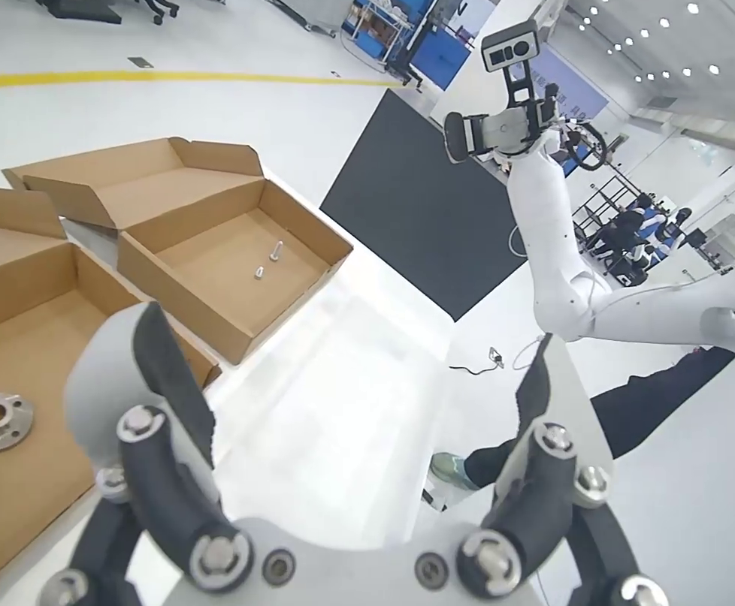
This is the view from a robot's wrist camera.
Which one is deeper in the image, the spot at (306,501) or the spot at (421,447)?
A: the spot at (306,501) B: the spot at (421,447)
B
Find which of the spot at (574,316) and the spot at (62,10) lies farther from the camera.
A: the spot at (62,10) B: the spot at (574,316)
A
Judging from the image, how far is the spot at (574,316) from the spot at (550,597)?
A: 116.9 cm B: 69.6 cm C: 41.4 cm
C
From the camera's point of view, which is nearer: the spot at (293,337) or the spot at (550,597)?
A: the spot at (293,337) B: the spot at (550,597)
B
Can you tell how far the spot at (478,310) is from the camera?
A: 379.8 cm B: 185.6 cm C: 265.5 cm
C
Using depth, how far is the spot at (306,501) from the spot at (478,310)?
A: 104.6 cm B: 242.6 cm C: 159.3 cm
B
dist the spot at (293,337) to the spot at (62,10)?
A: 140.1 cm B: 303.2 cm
B
